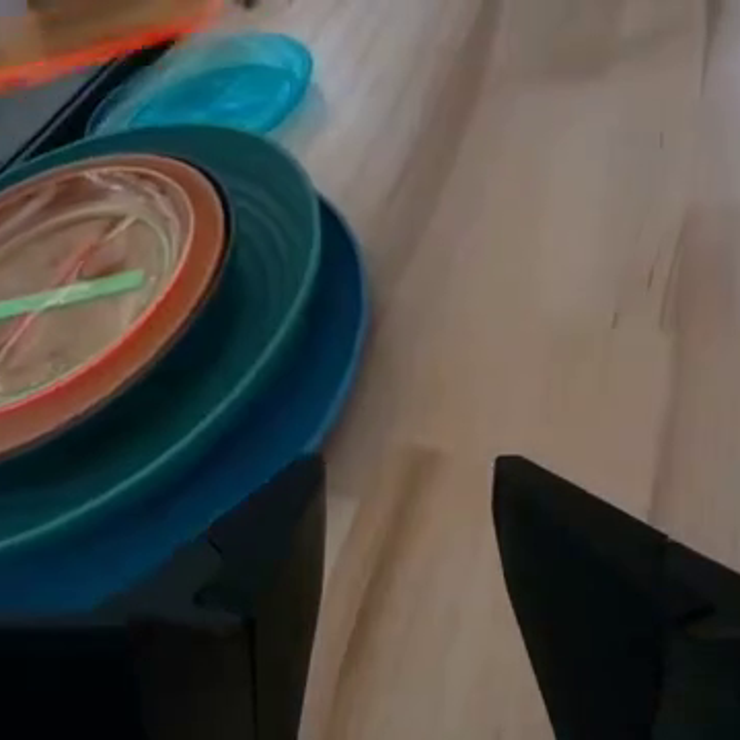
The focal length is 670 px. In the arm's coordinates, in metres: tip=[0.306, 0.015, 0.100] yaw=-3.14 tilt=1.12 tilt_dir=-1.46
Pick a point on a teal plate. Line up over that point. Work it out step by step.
Teal plate: at (253, 260)
Spot straight below the gripper: (483, 705)
Offset right in the image ≈ -0.073 m
Offset up in the image ≈ 0.173 m
Image right, in the arm's axes = (cos(yaw), sin(yaw)) = (cos(-3.14), sin(-3.14)) = (-1.000, -0.002)
Image up, in the arm's axes = (-sin(yaw), cos(yaw)) = (0.002, -1.000)
Move = offset right · image right + offset up · image up = -0.073 · (-1.000, -0.002) + 0.173 · (0.002, -1.000) = (0.073, -0.173) m
Goal = tip + move = (0.306, 0.015) + (0.073, -0.173) = (0.379, -0.158) m
Distance to move = √(0.073² + (-0.173)²) = 0.188 m
Lined up before moving (within 0.02 m)? 0.188 ≥ 0.02, so no
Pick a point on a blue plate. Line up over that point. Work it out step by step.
Blue plate: at (294, 420)
Spot straight below the gripper: (483, 705)
Offset right in the image ≈ -0.054 m
Offset up in the image ≈ 0.093 m
Image right, in the arm's axes = (cos(yaw), sin(yaw)) = (cos(-3.14), sin(-3.14)) = (-1.000, -0.002)
Image up, in the arm's axes = (-sin(yaw), cos(yaw)) = (0.002, -1.000)
Move = offset right · image right + offset up · image up = -0.054 · (-1.000, -0.002) + 0.093 · (0.002, -1.000) = (0.054, -0.093) m
Goal = tip + move = (0.306, 0.015) + (0.054, -0.093) = (0.360, -0.078) m
Distance to move = √(0.054² + (-0.093)²) = 0.108 m
Lined up before moving (within 0.02 m)? 0.108 ≥ 0.02, so no
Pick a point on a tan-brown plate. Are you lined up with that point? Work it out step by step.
Tan-brown plate: at (188, 278)
Spot straight below the gripper: (483, 705)
Offset right in the image ≈ -0.096 m
Offset up in the image ≈ 0.155 m
Image right, in the arm's axes = (cos(yaw), sin(yaw)) = (cos(-3.14), sin(-3.14)) = (-1.000, -0.002)
Image up, in the arm's axes = (-sin(yaw), cos(yaw)) = (0.002, -1.000)
Move = offset right · image right + offset up · image up = -0.096 · (-1.000, -0.002) + 0.155 · (0.002, -1.000) = (0.096, -0.155) m
Goal = tip + move = (0.306, 0.015) + (0.096, -0.155) = (0.402, -0.140) m
Distance to move = √(0.096² + (-0.155)²) = 0.182 m
Lined up (within 0.02 m)? 0.182 ≥ 0.02, so no
